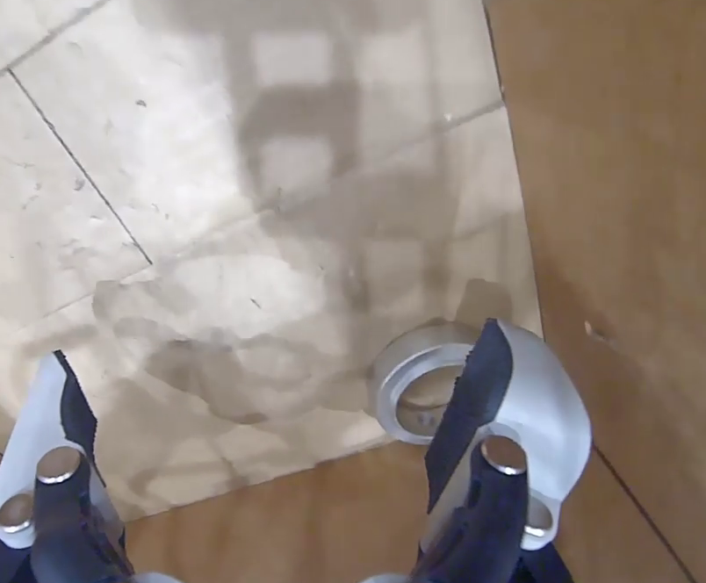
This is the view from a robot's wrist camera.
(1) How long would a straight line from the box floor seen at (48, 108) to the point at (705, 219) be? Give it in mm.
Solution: 143 mm
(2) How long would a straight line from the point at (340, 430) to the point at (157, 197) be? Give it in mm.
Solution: 116 mm
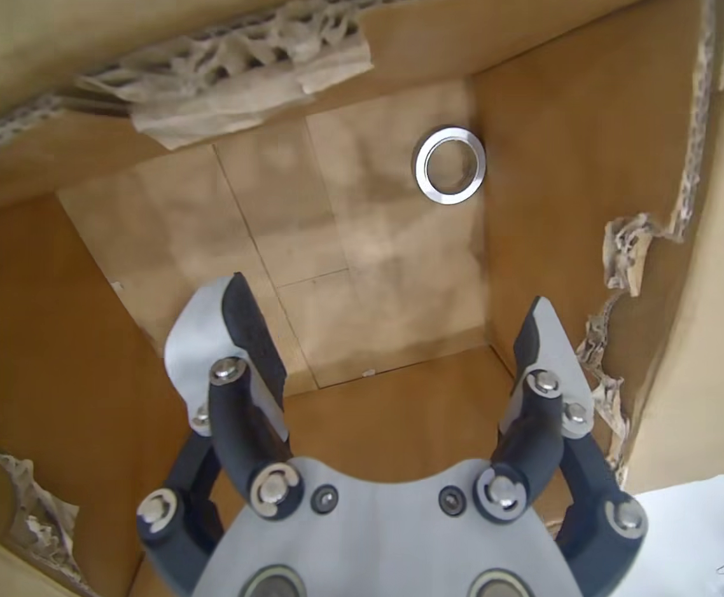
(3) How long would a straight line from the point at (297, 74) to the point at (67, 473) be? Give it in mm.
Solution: 242 mm
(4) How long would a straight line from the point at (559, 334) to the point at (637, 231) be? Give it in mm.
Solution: 42 mm
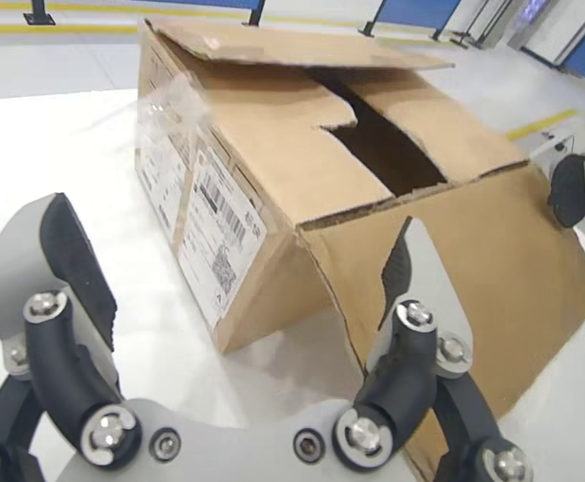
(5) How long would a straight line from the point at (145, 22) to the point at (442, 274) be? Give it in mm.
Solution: 288 mm
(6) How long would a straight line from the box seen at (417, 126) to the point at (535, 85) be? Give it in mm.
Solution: 4994 mm
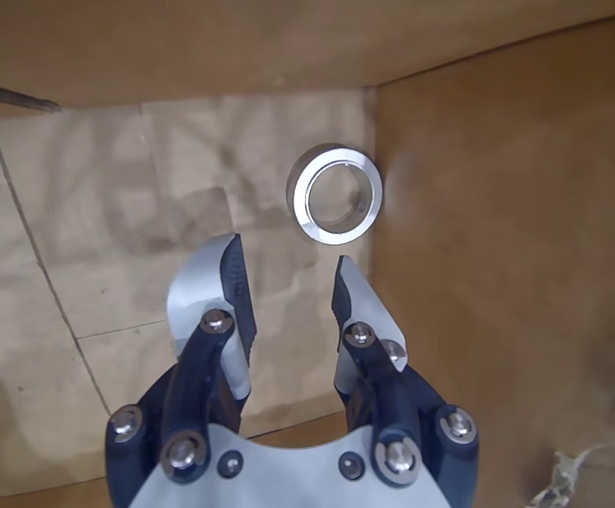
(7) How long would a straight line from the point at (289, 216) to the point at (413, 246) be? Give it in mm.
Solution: 64 mm
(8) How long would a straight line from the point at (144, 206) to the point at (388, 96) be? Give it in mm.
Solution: 127 mm
